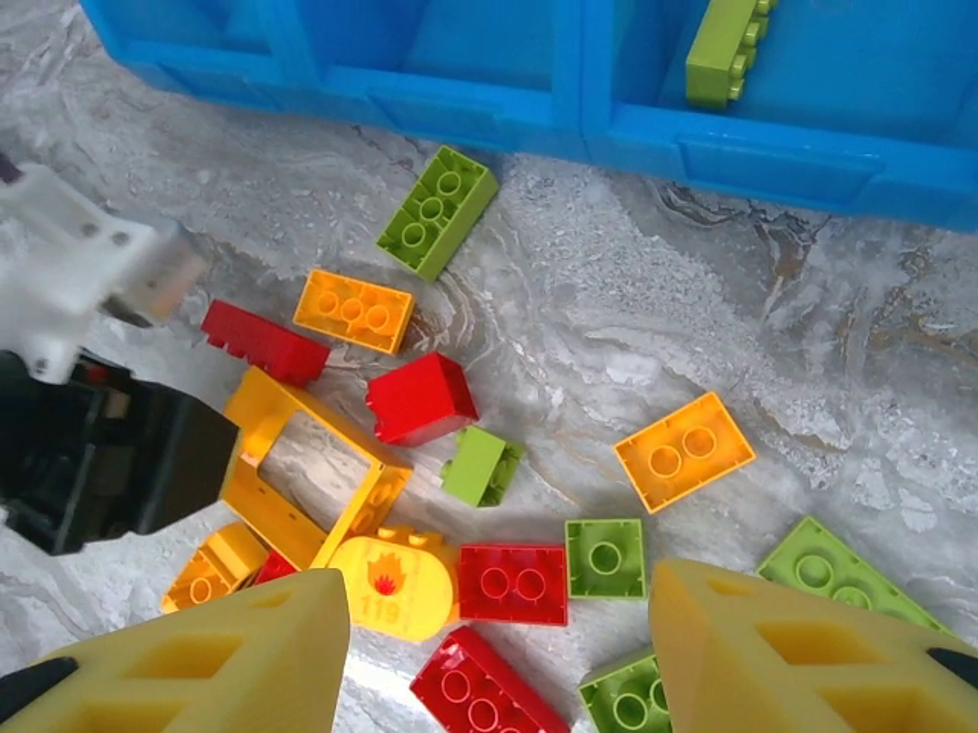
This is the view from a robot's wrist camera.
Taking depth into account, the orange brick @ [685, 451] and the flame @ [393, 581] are 137 millimeters apart.
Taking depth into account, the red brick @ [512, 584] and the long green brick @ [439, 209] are 188 millimeters apart.
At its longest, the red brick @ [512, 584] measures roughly 48 millimeters.
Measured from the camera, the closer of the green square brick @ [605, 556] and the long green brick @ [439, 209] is the green square brick.
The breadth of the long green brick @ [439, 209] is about 38 millimeters.
